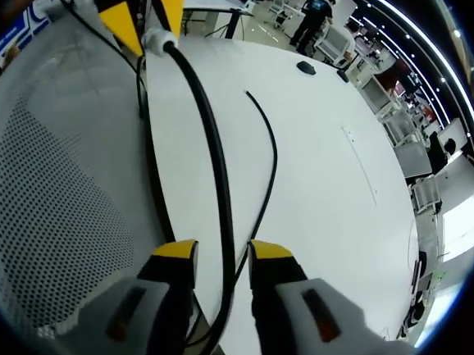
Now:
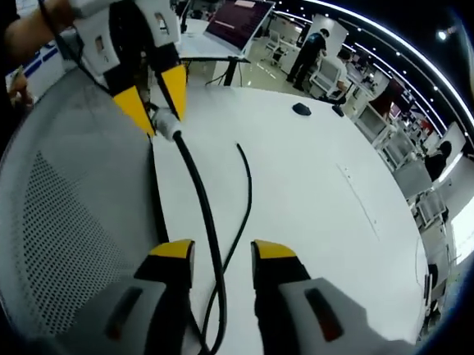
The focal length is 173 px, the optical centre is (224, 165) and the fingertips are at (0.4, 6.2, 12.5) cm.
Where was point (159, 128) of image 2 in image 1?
[148, 45]
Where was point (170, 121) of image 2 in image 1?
[160, 34]
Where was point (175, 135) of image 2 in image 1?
[166, 46]
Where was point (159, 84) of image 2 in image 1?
[153, 2]
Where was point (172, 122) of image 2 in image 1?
[163, 34]
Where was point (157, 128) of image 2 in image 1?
[147, 46]
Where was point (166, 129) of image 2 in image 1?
[155, 42]
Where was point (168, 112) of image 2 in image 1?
[160, 29]
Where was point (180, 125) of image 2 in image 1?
[172, 36]
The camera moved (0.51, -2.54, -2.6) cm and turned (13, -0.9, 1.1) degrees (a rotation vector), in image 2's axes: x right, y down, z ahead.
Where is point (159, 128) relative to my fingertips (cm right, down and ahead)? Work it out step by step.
Same point in image 1: (148, 45)
Lens distortion: too large to triangulate
Depth ≈ 13.6 cm
Right of the camera ≈ -5.5 cm
Down from the camera ≈ -3.2 cm
From the fingertips = (right, down, depth) - fingertips = (-5.5, -3.2, 13.6) - (0.4, 6.2, 12.5) = (-5.9, -9.4, 1.1) cm
If I closed now, would that point be between the fingertips? no
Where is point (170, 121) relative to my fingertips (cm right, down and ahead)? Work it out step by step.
Same point in image 1: (160, 34)
Lens distortion: too large to triangulate
Depth ≈ 13.2 cm
Right of the camera ≈ -4.4 cm
Down from the camera ≈ -3.6 cm
From the fingertips = (right, down, depth) - fingertips = (-4.4, -3.6, 13.2) - (0.4, 6.2, 12.5) = (-4.8, -9.8, 0.7) cm
If I closed now, would that point be between the fingertips? no
